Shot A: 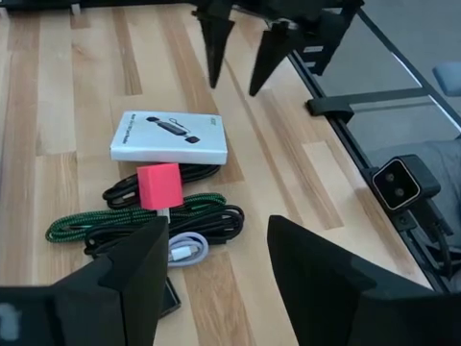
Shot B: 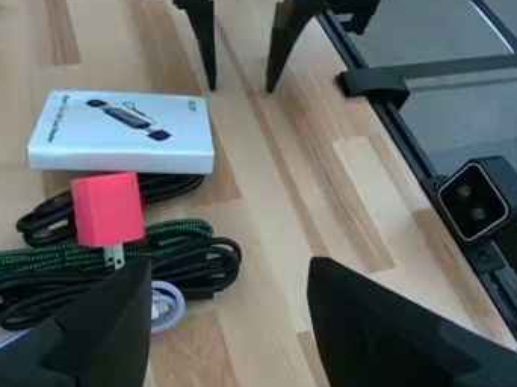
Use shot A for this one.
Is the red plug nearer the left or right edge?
left
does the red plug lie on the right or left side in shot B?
left
